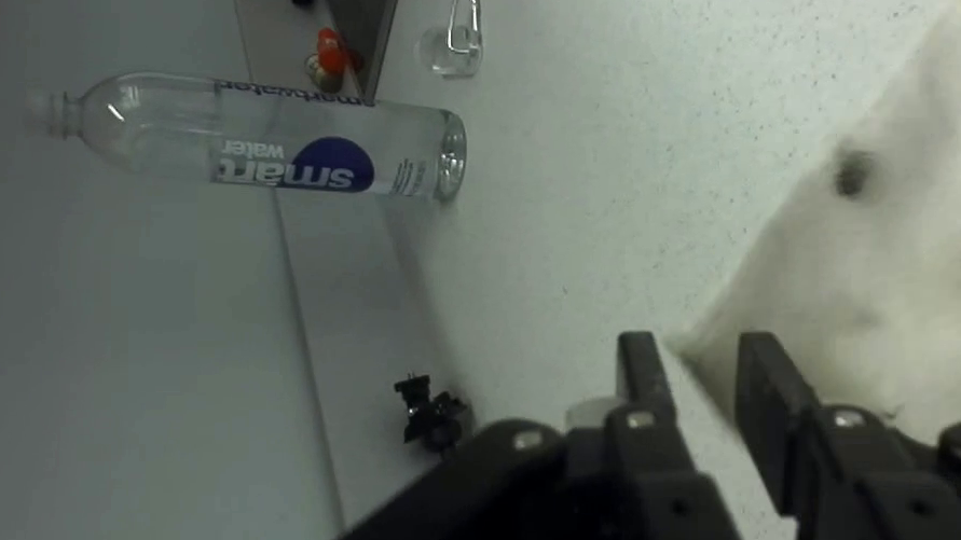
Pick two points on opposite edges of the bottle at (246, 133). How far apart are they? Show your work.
Real size: about 7.0 cm
Edge pixels: (242, 182), (252, 84)
Size in pixels = sqrt((252 - 242)^2 + (182 - 84)^2) = 99 px
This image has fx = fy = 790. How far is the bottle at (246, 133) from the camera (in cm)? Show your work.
Distance from the camera = focal length * real size / size in pixels = 790 * 7.0 / 99 = 55.9 cm
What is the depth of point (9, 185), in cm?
72.6
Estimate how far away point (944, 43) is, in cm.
26.6
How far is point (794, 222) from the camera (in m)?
0.32
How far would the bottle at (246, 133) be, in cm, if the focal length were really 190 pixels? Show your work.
Distance from the camera = focal length * real size / size in pixels = 190 * 7.0 / 99 = 13.4 cm
